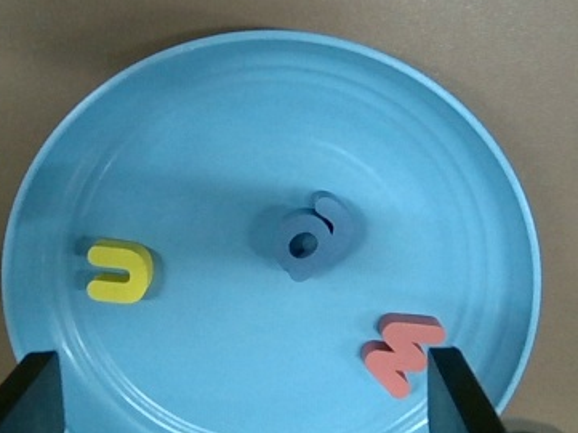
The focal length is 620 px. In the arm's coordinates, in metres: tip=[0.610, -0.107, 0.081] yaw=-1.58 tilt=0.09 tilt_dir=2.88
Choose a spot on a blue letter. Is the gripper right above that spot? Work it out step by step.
Blue letter: at (313, 234)
Where the gripper would land: (261, 242)
Offset right in the image ≈ 0.020 m
Offset up in the image ≈ 0.006 m
Image right, in the arm's axes = (cos(yaw), sin(yaw)) = (cos(-1.58), sin(-1.58)) = (-0.009, -1.000)
Image up, in the arm's axes = (-sin(yaw), cos(yaw)) = (1.000, -0.009)
Move = offset right · image right + offset up · image up = 0.020 · (-0.009, -1.000) + 0.006 · (1.000, -0.009) = (0.006, -0.020) m
Target = tip + move = (0.610, -0.107) + (0.006, -0.020) = (0.616, -0.127) m
Length of the move = √(0.006² + (-0.020)²) = 0.021 m
Lined up (within 0.02 m)? 0.021 ≥ 0.02, so no
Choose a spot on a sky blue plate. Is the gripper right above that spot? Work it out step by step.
Sky blue plate: at (252, 113)
Where the gripper would land: (261, 242)
Offset right in the image ≈ -0.001 m
Offset up in the image ≈ 0.052 m
Image right, in the arm's axes = (cos(yaw), sin(yaw)) = (cos(-1.58), sin(-1.58)) = (-0.009, -1.000)
Image up, in the arm's axes = (-sin(yaw), cos(yaw)) = (1.000, -0.009)
Move = offset right · image right + offset up · image up = -0.001 · (-0.009, -1.000) + 0.052 · (1.000, -0.009) = (0.052, 0.001) m
Target = tip + move = (0.610, -0.107) + (0.052, 0.001) = (0.662, -0.106) m
Length of the move = √(0.052² + 0.001²) = 0.052 m
Lined up (within 0.02 m)? 0.052 ≥ 0.02, so no
